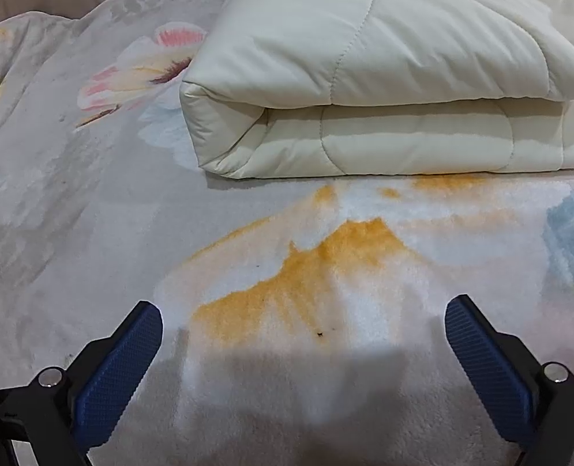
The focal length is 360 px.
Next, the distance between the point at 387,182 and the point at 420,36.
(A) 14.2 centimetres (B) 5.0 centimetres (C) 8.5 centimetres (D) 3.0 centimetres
C
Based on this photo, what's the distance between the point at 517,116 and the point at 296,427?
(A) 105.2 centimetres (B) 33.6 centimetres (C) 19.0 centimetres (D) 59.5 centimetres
C
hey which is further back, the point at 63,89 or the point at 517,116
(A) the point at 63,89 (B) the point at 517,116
A
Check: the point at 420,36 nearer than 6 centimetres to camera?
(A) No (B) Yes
A
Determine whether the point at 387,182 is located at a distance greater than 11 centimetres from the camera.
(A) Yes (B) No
A
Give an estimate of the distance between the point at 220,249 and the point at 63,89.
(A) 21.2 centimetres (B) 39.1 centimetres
B
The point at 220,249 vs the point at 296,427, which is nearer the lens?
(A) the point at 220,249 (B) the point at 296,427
B
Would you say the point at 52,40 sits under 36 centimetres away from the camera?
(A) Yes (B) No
B
